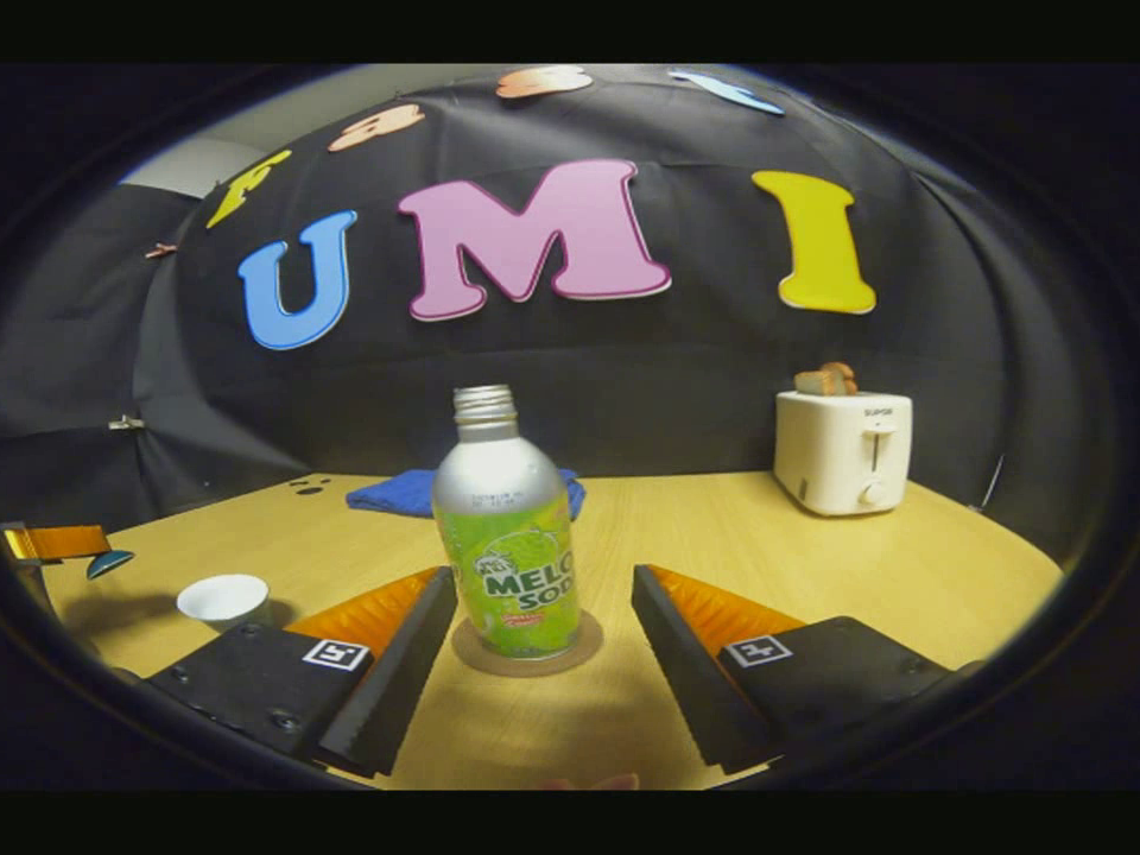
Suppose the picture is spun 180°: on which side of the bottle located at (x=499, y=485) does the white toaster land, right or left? left
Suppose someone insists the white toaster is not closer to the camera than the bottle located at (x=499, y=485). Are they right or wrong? right
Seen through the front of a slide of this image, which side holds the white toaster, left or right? right
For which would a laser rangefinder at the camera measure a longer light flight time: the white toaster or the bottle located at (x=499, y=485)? the white toaster
